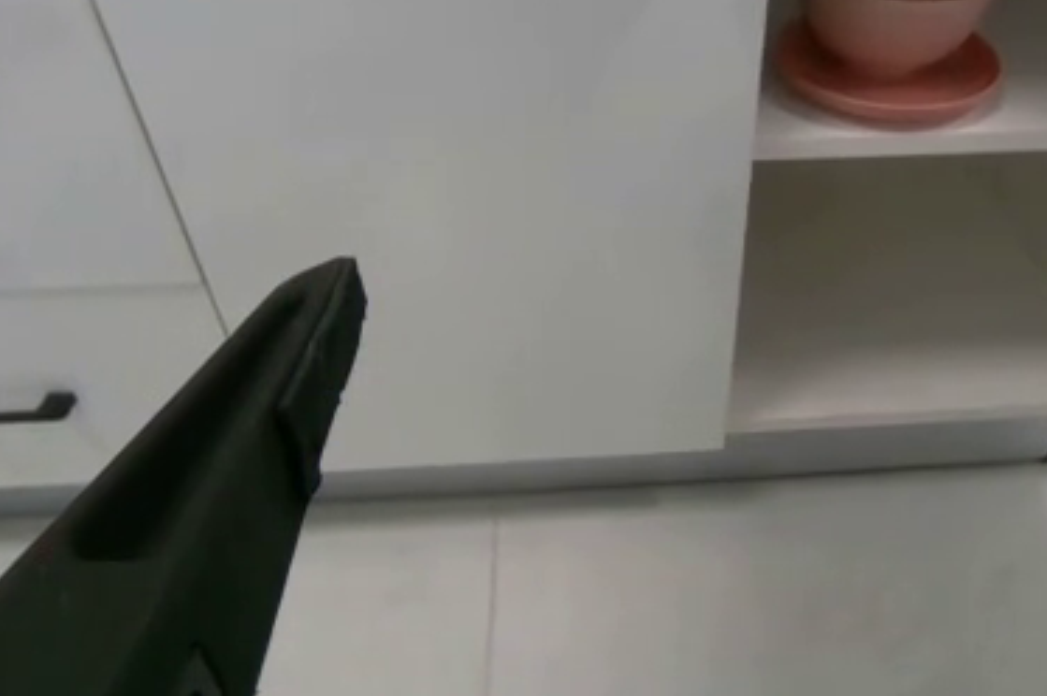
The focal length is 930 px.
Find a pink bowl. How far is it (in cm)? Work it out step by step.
Location: (879, 18)
Edges: (804, 7), (986, 7)
Apparent size = 986 - 804 = 182 px
True size ≈ 12.8 cm
Distance from the camera = focal length · true size / apparent size = 930 · 12.8 / 182 = 65.4 cm
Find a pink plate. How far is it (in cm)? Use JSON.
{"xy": [944, 91], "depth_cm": 67.3}
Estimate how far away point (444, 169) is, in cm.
61.2
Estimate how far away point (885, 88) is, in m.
0.672
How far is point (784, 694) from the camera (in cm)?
77.5
